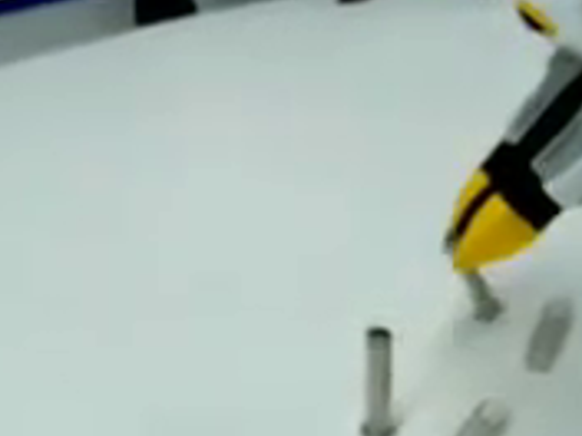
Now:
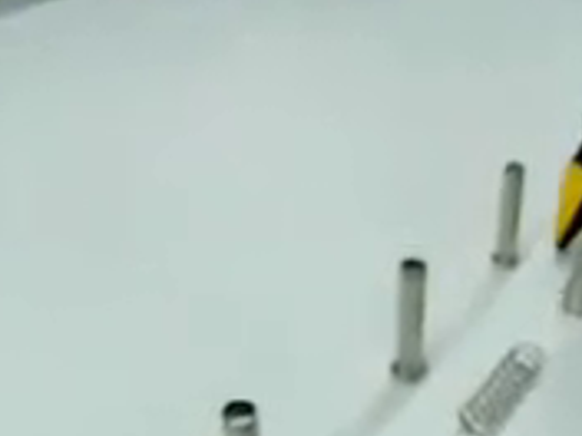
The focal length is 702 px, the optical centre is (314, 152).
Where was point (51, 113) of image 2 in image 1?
[22, 180]
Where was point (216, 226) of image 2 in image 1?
[188, 293]
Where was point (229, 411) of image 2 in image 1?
out of view
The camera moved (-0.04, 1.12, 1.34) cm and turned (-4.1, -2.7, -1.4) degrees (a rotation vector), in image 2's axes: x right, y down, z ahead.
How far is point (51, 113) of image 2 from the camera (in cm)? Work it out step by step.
Same point in image 1: (22, 180)
Lens distortion: too large to triangulate
Depth by eye ≈ 62.3 cm
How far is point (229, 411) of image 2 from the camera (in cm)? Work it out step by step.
Same point in image 1: out of view, so can't triangulate
Depth by eye ≈ 21.0 cm
